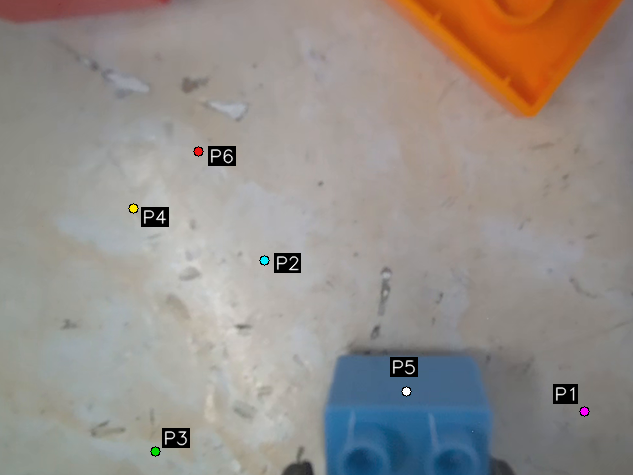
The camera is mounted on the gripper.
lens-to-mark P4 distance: 0.106 meters.
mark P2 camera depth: 0.102 meters.
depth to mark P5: 0.083 meters.
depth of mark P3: 0.118 meters.
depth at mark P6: 0.101 meters.
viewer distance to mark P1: 0.093 meters.
